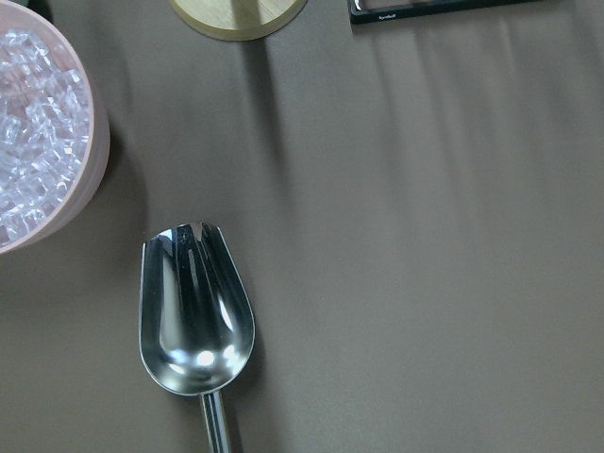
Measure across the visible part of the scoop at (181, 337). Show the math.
Physical size ≈ 9.8 cm
Endpoints: (139, 337), (255, 337)
Size in pixels = 255 − 139 = 116 px
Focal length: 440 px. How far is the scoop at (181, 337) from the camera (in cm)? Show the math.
Depth = focal length × physical size / size in pixels = 440 × 9.8 / 116 = 37.2 cm
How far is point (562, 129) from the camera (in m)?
0.403
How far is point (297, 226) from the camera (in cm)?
40.4
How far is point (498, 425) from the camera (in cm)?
38.8
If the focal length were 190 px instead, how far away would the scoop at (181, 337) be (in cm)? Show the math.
Depth = focal length × physical size / size in pixels = 190 × 9.8 / 116 = 16.1 cm
